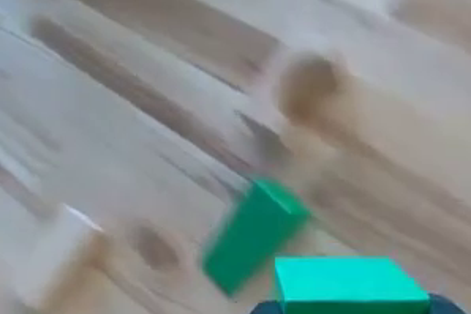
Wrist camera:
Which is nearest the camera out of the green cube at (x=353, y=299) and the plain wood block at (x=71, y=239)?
green cube

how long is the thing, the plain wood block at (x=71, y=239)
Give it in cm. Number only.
6.3

